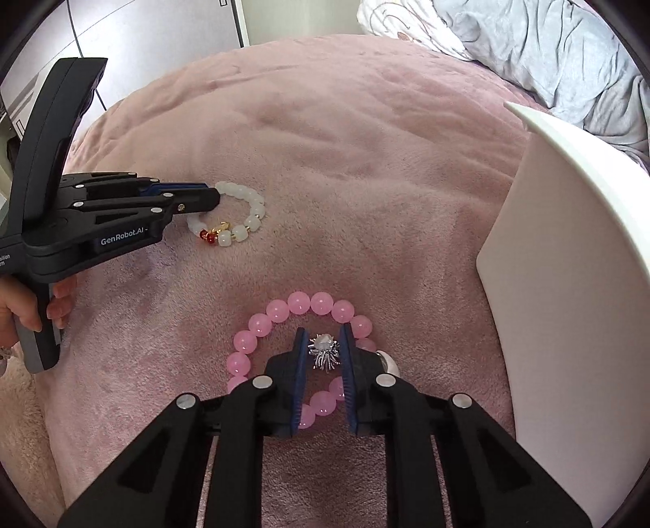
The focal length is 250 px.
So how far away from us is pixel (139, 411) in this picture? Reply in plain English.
Along the camera's viewing axis, pixel (139, 411) is 9.3 cm out.
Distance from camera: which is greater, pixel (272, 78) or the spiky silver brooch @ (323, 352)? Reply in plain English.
Of the two, pixel (272, 78) and the spiky silver brooch @ (323, 352), the farther is pixel (272, 78).
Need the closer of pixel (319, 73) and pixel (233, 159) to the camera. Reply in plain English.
Between pixel (319, 73) and pixel (233, 159), the lens is nearest to pixel (233, 159).
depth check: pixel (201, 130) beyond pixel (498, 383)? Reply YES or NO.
YES
